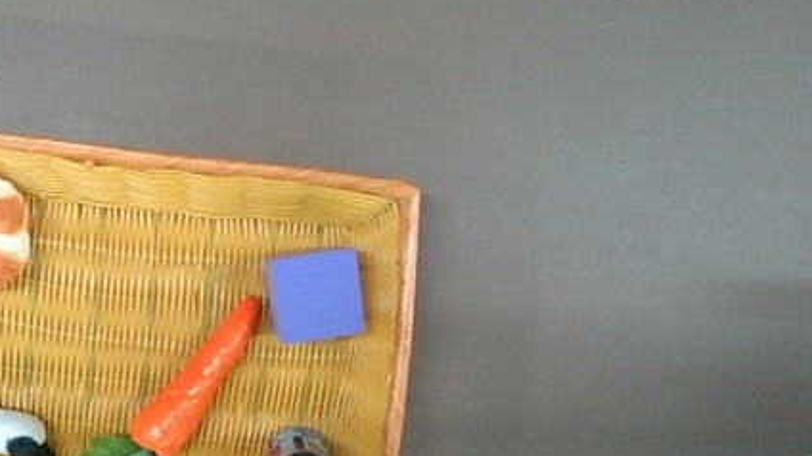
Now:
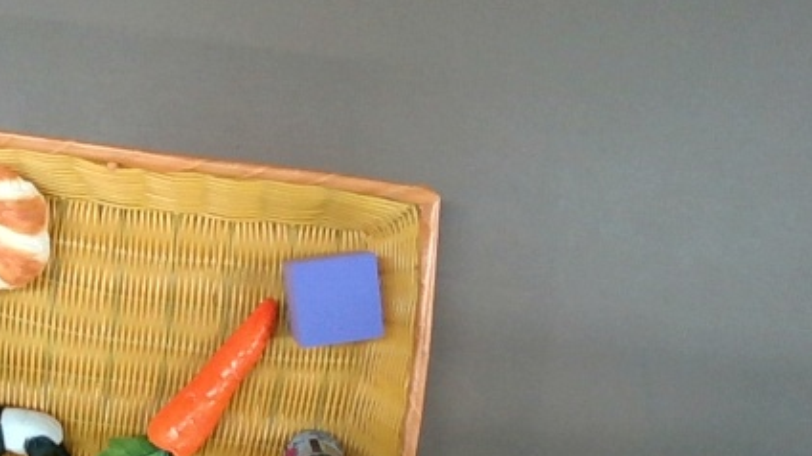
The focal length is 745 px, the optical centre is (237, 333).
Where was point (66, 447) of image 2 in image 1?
[49, 447]
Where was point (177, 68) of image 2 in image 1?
[155, 64]
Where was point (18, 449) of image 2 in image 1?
[0, 449]
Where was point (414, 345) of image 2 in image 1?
[396, 341]
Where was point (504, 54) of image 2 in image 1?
[485, 46]
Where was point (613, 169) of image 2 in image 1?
[596, 161]
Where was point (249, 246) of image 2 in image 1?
[231, 243]
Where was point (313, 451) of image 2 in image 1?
[296, 448]
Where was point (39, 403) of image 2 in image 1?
[21, 403]
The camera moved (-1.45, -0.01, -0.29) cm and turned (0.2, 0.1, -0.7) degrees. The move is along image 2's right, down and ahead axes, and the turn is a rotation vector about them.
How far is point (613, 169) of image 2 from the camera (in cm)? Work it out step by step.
In image 1: (596, 161)
Lens distortion: small
Corrected for the turn = (596, 161) rotated by (-0.2, -0.1, 0.7) degrees = (596, 168)
Parallax in x = 596 - 613 = -17 px
Pixels from centre = 596 - 237 = 359 px
Depth = (focal length * move right - pixels from centre * move ahead) / parallax = (745 * (-1.45) - 359 * (-0.29)) / (-17) = (-1080.25 - (-104.11)) / (-17) = -976.14 / (-17) = 57.4 cm
